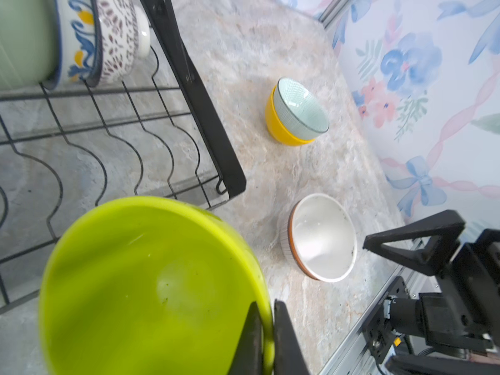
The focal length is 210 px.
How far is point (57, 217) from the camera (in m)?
0.196
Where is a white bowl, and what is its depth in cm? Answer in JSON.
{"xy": [317, 233], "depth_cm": 34.2}
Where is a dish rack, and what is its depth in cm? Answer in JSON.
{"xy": [76, 147], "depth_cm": 21.6}
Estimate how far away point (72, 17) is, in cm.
15.8
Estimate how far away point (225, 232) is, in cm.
8.3
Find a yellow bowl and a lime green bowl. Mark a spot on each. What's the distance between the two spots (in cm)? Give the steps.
Yellow bowl: at (277, 130), depth ≈ 34.5 cm
Lime green bowl: at (152, 283), depth ≈ 13.1 cm
Offset across the image ≈ 17.1 cm
Depth offset = 34.5 - 13.1 = 21.4 cm
Distance = sqrt(offset across the image^2 + depth offset^2) = sqrt(17.1^2 + 21.4^2) = 27.4 cm
